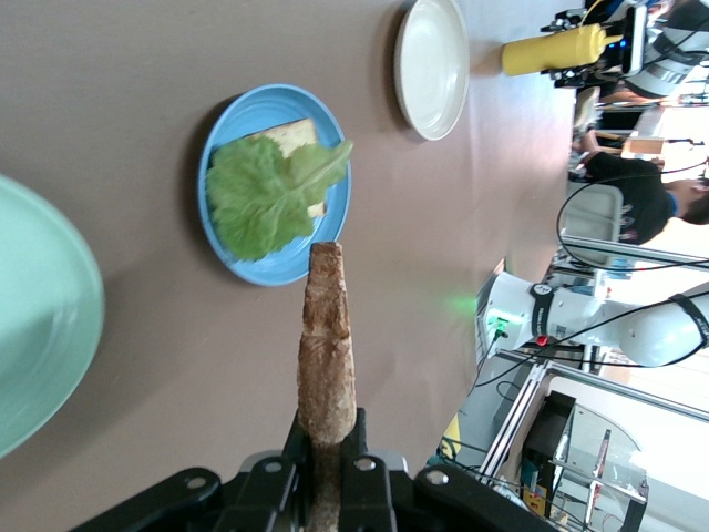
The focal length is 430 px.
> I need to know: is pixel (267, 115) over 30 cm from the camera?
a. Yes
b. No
a.
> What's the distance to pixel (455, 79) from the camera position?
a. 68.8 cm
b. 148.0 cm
a.
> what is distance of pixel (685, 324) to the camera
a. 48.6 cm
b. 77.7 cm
b.
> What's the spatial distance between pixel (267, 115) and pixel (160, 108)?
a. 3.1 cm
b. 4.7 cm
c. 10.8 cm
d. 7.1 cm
c.
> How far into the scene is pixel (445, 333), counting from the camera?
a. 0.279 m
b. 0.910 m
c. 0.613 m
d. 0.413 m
b.
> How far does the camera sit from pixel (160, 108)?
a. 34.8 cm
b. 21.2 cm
a.
